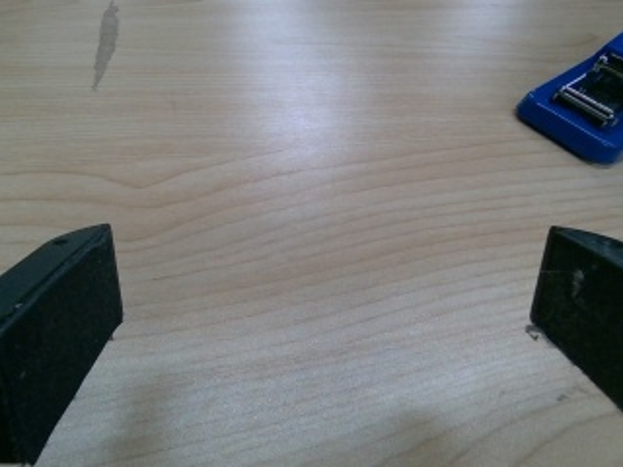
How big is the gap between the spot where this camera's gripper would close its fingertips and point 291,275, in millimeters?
29

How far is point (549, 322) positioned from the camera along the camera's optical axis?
0.297ft

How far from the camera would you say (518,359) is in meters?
0.129

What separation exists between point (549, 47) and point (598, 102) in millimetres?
92

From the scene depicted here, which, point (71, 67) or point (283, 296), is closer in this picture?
point (283, 296)

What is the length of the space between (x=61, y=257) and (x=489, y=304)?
12.5 centimetres

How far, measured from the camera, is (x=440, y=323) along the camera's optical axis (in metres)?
0.133

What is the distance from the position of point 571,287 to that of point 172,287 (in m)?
0.103

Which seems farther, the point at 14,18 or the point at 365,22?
the point at 365,22

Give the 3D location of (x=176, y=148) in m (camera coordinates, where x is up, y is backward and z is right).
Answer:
(0.034, -0.167, -0.055)

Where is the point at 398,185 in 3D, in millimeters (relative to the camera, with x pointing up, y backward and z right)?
(19, -171, 34)

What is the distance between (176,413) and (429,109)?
0.173 m

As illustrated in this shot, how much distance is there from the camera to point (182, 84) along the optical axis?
0.196 m

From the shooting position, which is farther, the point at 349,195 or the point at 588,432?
the point at 349,195

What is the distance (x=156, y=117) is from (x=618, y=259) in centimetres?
16.6

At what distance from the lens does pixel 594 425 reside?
0.120 m

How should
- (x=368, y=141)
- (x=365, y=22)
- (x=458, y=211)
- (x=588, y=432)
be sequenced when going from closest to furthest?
(x=588, y=432) < (x=458, y=211) < (x=368, y=141) < (x=365, y=22)

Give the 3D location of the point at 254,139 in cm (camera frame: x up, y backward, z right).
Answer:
(4.0, -17.7, -2.5)

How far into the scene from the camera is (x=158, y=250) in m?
0.136

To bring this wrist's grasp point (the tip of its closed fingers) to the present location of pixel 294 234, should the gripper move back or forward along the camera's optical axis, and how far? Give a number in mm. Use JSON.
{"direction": "forward", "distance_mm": 36}

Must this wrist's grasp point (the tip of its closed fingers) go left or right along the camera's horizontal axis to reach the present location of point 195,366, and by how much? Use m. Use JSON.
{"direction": "left", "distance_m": 0.034}

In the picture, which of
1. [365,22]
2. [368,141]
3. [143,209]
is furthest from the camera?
[365,22]

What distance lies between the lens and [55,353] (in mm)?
64

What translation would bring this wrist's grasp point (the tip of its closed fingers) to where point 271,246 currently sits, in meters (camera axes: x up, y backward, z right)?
(-0.002, -0.031, -0.016)

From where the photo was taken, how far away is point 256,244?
143 mm

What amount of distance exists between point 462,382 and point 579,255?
5.6cm

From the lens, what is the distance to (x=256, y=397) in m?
0.111
